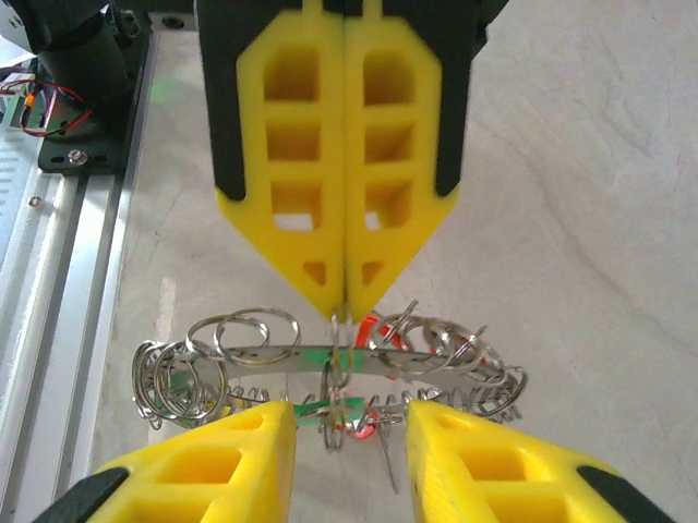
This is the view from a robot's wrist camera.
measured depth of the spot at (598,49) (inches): 18.0
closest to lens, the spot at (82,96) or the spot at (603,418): spot at (603,418)
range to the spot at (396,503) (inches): 10.5
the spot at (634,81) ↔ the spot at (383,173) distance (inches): 19.3
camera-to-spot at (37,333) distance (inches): 11.9
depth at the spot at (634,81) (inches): 17.3
